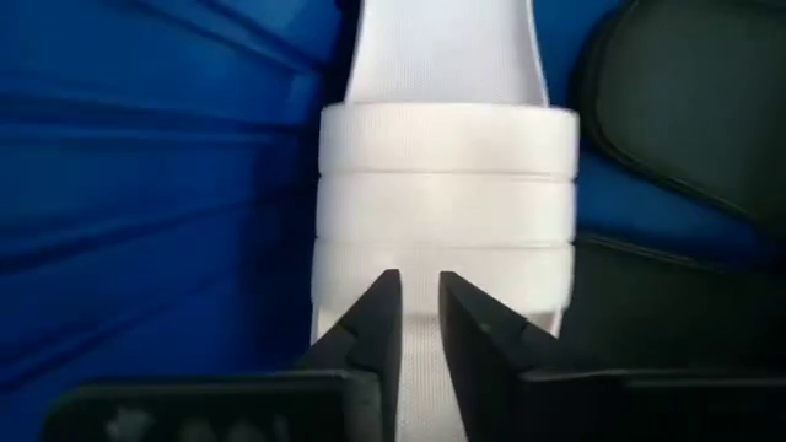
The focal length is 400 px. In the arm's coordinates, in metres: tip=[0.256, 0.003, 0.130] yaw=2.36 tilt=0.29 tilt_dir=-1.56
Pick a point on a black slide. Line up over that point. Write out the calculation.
Black slide: pixel (680, 81)
Going straight down, the gripper lands at: (438, 263)
Error right in the picture ≈ 0.104 m
Error up in the picture ≈ 0.070 m
Picture right, in the arm's axes = (cos(yaw), sin(yaw)) = (cos(2.36), sin(2.36)) = (-0.710, 0.704)
Picture up, in the arm's axes = (-sin(yaw), cos(yaw)) = (-0.704, -0.710)
Move = error right × picture right + error up × picture up = 0.104 × (-0.710, 0.704) + 0.070 × (-0.704, -0.710) = (-0.123, 0.024) m
Target = tip + move = (0.256, 0.003) + (-0.123, 0.024) = (0.133, 0.027) m
Length of the move = √((-0.123)² + 0.024²) = 0.125 m
Already lined up (within 0.02 m)? 0.125 ≥ 0.02, so no
